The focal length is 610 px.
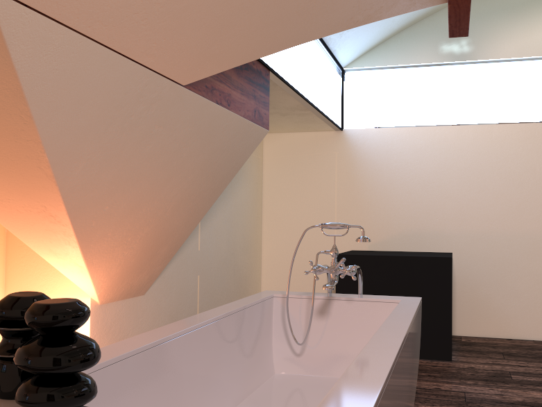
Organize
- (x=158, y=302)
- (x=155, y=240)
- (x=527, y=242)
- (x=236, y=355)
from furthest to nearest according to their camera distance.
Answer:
(x=527, y=242) > (x=158, y=302) > (x=155, y=240) > (x=236, y=355)

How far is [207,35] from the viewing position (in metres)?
2.19

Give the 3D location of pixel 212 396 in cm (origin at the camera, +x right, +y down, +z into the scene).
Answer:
(-21, 70, 223)

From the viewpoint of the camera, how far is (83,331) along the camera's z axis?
129 inches

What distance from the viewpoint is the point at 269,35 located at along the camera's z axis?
243 cm

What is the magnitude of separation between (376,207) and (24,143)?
13.9 ft

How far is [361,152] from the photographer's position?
5.90 m

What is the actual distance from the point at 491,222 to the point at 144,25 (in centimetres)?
438

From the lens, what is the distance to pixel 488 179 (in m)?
5.56

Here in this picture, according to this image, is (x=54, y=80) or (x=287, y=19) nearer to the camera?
(x=54, y=80)

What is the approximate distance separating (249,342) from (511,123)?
12.7 feet

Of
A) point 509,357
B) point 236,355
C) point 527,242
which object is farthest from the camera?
point 527,242

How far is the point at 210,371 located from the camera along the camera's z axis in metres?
2.25

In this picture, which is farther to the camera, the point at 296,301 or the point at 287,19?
the point at 296,301

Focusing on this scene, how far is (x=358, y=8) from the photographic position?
2.59 metres

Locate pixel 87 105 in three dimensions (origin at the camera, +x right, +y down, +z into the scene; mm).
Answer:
(-610, -325, 2049)

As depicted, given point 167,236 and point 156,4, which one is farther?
point 167,236

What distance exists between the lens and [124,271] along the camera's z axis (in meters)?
3.30

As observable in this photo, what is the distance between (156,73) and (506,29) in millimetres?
4358

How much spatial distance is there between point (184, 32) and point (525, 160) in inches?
167

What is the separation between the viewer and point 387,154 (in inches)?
229

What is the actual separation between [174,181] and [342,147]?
10.4ft

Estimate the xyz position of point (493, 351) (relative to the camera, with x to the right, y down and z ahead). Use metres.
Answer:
(1.78, 1.18, 4.91)
